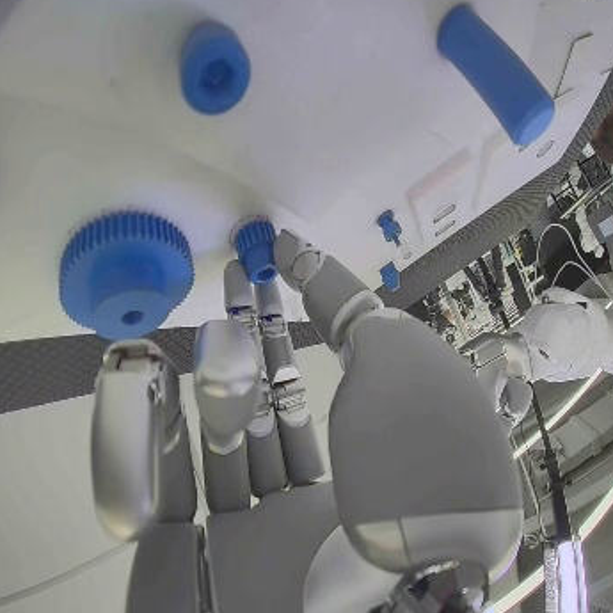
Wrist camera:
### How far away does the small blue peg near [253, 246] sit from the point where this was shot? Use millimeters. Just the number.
121

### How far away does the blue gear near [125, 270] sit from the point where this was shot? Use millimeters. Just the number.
81

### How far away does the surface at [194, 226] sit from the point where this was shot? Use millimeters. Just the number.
104

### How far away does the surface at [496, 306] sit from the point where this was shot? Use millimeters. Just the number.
644

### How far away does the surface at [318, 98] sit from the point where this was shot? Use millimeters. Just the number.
77

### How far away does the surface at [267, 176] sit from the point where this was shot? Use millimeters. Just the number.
100

